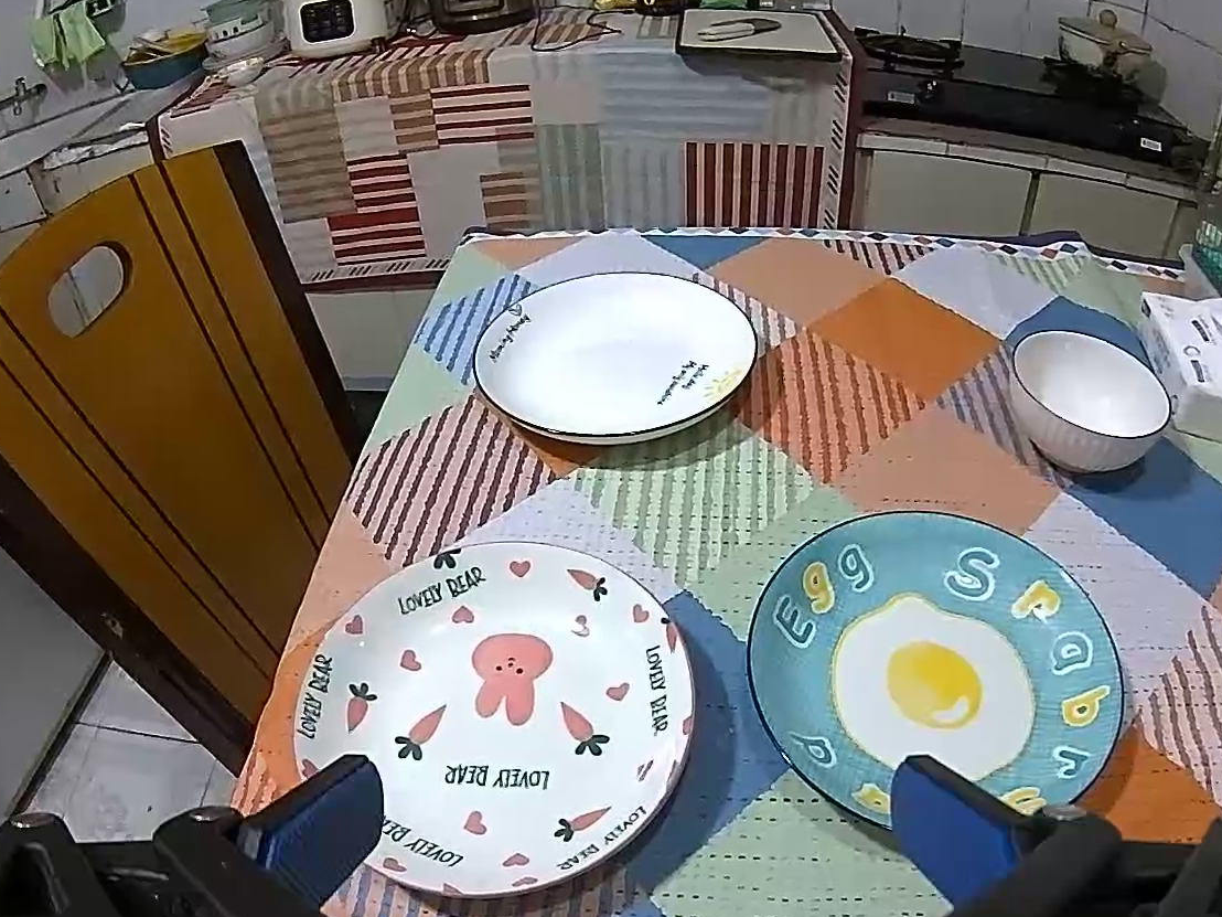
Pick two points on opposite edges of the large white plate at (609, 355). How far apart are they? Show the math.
Physical size ~ 20.3 cm
Edges: (474, 358), (756, 358)
Size in the image = 756 - 474 = 282 px
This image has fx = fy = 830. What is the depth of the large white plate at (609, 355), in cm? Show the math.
Depth = focal length * physical size / size in the image = 830 * 20.3 / 282 = 59.7 cm
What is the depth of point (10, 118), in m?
1.568
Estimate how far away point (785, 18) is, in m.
1.318
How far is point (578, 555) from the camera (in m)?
0.447
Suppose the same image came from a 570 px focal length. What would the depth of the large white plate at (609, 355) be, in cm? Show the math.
Depth = focal length * physical size / size in the image = 570 * 20.3 / 282 = 41.0 cm
